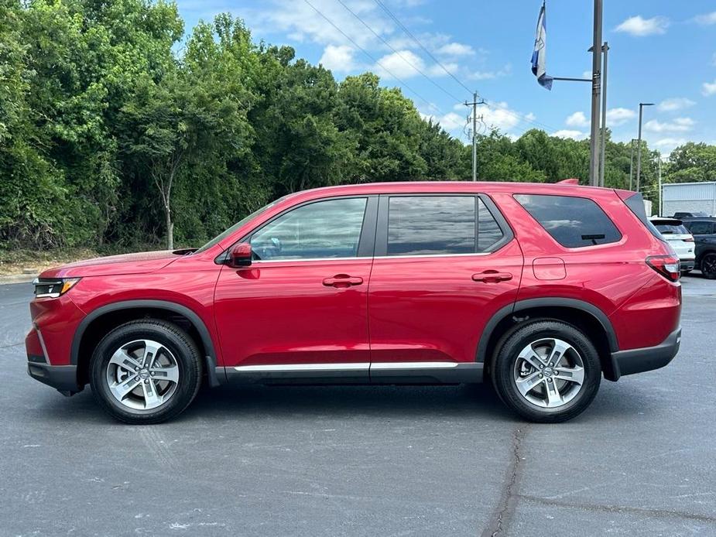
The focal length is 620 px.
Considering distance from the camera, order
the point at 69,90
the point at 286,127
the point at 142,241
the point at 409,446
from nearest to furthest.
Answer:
the point at 409,446
the point at 69,90
the point at 142,241
the point at 286,127

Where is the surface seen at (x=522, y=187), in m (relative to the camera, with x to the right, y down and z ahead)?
(1.30, -0.64, 4.92)

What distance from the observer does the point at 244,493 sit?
11.7 feet

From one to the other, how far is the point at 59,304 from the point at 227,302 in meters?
1.24

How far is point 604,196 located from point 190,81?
21393 millimetres

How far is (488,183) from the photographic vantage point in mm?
4934

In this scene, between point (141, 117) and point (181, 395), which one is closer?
point (181, 395)

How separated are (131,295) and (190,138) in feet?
63.6

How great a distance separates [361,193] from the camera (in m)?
4.81

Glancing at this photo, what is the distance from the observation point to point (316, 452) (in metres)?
4.18

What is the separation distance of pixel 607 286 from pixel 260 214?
2.67m

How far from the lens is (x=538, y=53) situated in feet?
57.8

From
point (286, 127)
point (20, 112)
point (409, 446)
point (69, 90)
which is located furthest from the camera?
point (286, 127)

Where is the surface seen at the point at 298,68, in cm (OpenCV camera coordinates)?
(-309, -1039, 3219)

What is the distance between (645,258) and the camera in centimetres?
470

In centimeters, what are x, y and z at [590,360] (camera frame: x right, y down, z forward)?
(173, 68, 463)

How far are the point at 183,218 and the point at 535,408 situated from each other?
24.6 meters

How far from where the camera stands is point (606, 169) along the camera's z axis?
7769 centimetres

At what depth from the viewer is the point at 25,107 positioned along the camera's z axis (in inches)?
715

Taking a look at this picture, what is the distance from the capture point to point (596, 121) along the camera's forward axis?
55.1ft

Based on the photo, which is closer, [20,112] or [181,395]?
[181,395]

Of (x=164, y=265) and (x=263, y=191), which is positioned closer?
(x=164, y=265)

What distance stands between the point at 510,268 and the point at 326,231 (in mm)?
1406
